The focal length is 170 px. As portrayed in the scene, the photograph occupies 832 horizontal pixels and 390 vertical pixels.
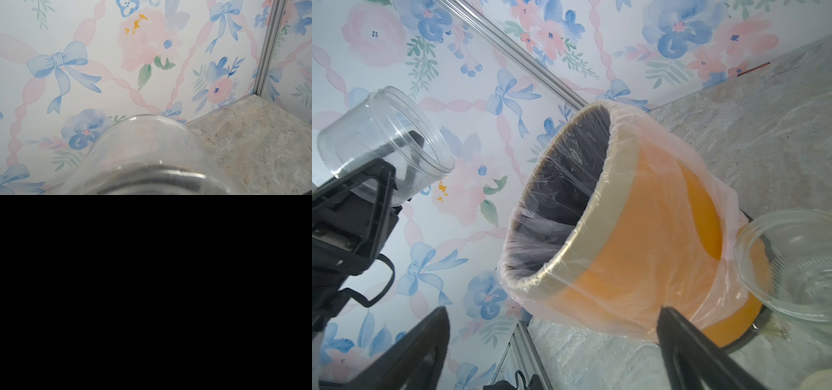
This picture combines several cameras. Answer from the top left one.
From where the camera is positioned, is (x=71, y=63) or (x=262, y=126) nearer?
(x=71, y=63)

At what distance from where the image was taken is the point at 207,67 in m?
0.685

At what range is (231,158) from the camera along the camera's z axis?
0.572m

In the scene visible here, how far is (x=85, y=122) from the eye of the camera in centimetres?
54.6

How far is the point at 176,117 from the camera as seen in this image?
719mm

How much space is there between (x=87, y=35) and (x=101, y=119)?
0.250m

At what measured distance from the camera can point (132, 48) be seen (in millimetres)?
523

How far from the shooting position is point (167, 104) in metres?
0.671

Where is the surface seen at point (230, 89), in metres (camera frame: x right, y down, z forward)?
(0.342, -0.034, 0.801)

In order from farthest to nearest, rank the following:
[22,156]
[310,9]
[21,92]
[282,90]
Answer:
[282,90], [310,9], [22,156], [21,92]

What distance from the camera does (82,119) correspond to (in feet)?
1.766

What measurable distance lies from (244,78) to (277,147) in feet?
1.090

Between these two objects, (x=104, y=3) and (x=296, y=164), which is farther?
(x=296, y=164)

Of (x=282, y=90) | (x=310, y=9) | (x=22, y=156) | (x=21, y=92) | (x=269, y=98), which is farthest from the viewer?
(x=269, y=98)

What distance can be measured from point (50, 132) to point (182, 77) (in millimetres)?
466

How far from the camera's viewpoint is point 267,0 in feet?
2.216

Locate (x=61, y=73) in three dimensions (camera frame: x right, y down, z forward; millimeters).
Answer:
(-250, -60, 459)

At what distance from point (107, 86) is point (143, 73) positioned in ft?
0.403

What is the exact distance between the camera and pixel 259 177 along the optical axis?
0.512 meters

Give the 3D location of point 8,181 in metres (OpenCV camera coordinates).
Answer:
(-0.449, 0.239, 0.512)

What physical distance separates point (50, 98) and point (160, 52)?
34.8 cm

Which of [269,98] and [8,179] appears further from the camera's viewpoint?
[269,98]

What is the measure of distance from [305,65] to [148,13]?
0.633m
